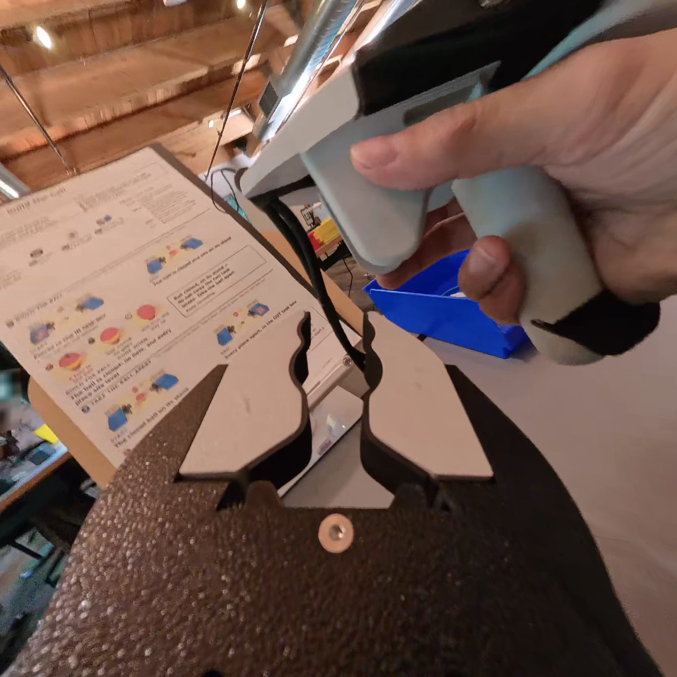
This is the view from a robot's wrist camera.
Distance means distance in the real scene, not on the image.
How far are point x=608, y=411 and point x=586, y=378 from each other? 1.7 inches
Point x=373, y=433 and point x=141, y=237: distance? 16.6 inches
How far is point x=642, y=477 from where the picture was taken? 8.1 inches
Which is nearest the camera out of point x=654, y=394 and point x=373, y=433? Point x=373, y=433
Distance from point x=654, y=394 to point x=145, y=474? 14.3 inches
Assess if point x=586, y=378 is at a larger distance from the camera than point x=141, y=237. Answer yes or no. No
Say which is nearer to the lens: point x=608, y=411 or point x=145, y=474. Point x=145, y=474
